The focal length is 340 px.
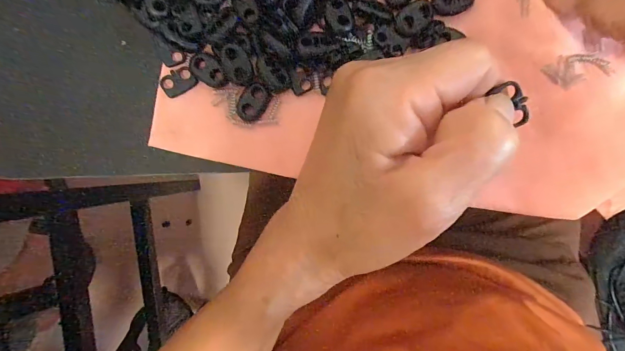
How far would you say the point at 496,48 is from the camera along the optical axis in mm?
173

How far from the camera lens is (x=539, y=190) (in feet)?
0.577

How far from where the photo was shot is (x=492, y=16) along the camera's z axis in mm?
172

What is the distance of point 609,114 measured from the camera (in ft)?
0.564

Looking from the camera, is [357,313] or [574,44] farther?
[357,313]

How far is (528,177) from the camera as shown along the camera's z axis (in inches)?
6.93

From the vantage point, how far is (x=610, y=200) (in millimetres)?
173

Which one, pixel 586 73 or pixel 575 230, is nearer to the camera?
pixel 586 73

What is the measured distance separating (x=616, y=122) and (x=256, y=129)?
186 millimetres

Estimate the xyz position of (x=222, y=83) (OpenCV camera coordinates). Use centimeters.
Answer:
(-4.8, -4.9, 18.0)

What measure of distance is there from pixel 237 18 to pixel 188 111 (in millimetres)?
55

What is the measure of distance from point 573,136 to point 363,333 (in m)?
0.189

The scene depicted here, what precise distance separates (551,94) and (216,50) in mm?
176

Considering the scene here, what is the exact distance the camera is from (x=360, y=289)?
0.274m

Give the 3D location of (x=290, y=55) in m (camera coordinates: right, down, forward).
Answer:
(-0.011, -0.063, 0.175)

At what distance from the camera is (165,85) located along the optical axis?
0.580 ft

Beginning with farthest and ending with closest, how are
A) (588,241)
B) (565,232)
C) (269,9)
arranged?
(588,241)
(565,232)
(269,9)

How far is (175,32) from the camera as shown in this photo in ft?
0.572

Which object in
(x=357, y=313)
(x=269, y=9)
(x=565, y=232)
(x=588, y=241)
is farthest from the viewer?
(x=588, y=241)

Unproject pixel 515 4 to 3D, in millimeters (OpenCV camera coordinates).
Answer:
(104, -88, 172)

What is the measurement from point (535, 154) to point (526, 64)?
4.7 centimetres

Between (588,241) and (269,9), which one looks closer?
(269,9)

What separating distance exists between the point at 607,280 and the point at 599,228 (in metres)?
0.068
